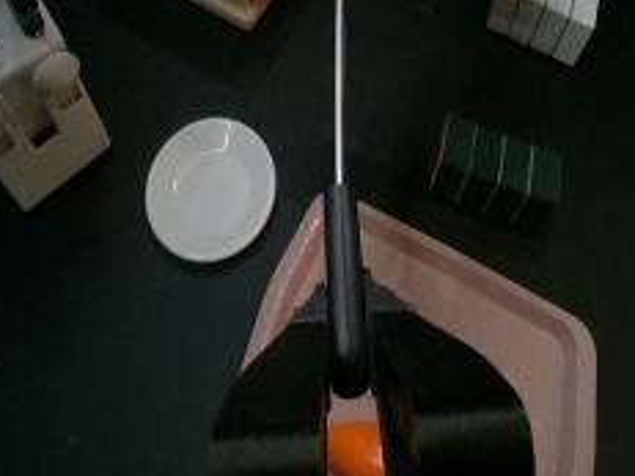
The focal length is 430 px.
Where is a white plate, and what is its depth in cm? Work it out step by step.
Pixel: (213, 188)
Endpoints: (147, 189), (273, 189)
Size in pixels = 273 - 147 = 126 px
True size ≈ 9.3 cm
Distance = focal length * true size / size in pixels = 430 * 9.3 / 126 = 31.7 cm
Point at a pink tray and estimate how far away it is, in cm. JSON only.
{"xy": [542, 350], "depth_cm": 29.1}
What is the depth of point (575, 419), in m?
0.27
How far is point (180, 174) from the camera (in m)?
0.33
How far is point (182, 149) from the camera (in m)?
0.33
